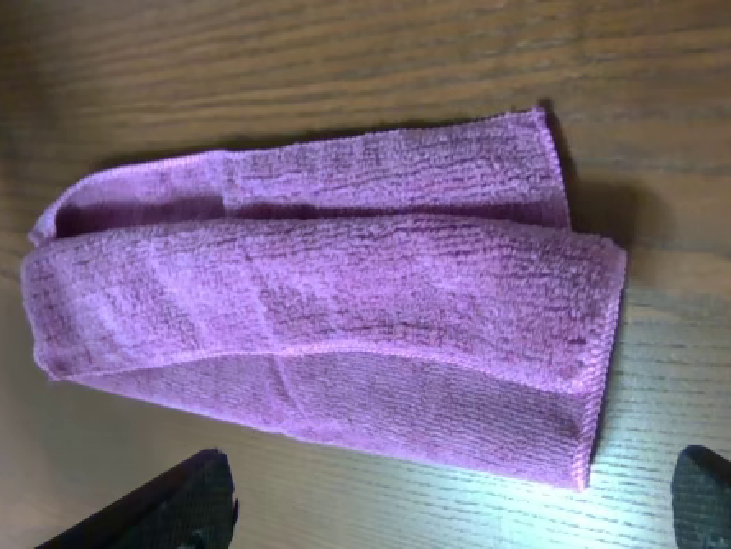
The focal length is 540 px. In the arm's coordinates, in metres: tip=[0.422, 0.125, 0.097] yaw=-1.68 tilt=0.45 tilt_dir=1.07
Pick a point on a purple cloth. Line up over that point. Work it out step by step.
Purple cloth: pixel (342, 293)
Going straight down, the gripper lands at: (551, 345)
Gap right in the picture ≈ -0.082 m
Gap up in the picture ≈ 0.006 m
Picture right, in the arm's axes = (cos(yaw), sin(yaw)) = (cos(-1.68), sin(-1.68)) = (-0.109, -0.994)
Picture up, in the arm's axes = (-sin(yaw), cos(yaw)) = (0.994, -0.109)
Move = gap right * picture right + gap up * picture up = -0.082 * (-0.109, -0.994) + 0.006 * (0.994, -0.109) = (0.015, 0.081) m
Target = tip + move = (0.422, 0.125) + (0.015, 0.081) = (0.437, 0.206) m
Distance to move = sqrt(0.015^2 + 0.081^2) = 0.082 m
Lined up before moving (within 0.02 m)? 0.082 >= 0.02, so no
